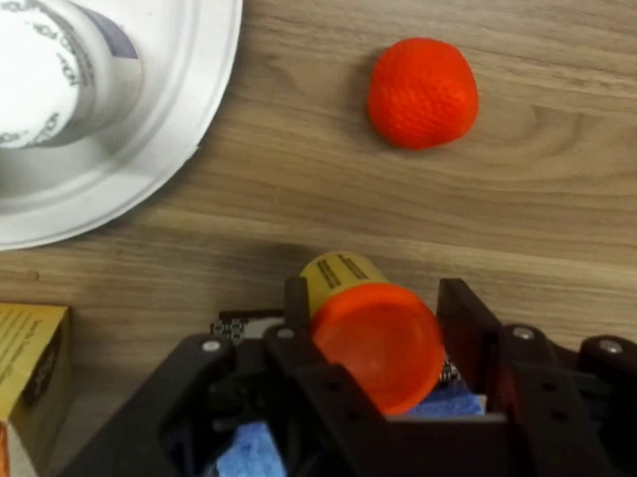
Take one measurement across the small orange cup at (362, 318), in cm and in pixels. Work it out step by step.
Physical size ≈ 6.7 cm
Edge pixels: (307, 263), (433, 388)
Size in pixels = √((433 - 307)² + (388 - 263)²) = 177 px
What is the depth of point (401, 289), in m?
0.16
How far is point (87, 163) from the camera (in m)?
0.21
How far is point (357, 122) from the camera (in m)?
0.23
